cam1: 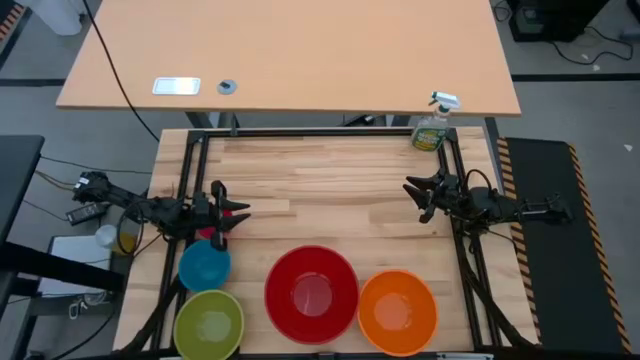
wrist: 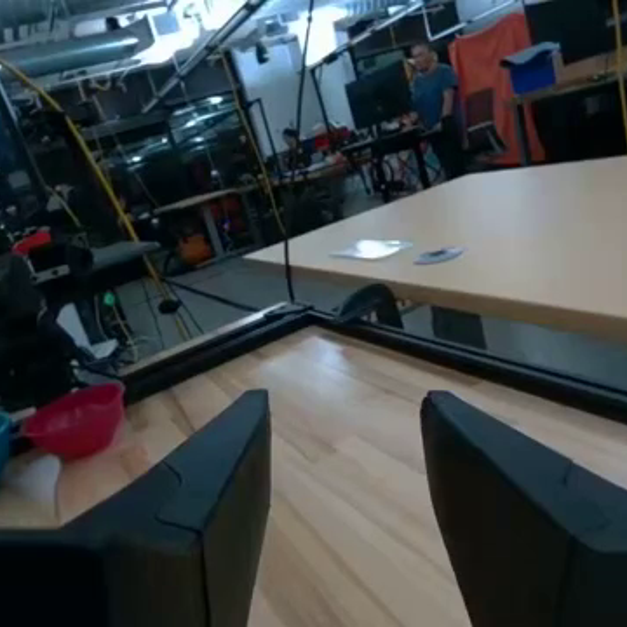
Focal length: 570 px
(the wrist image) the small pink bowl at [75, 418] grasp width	102 mm
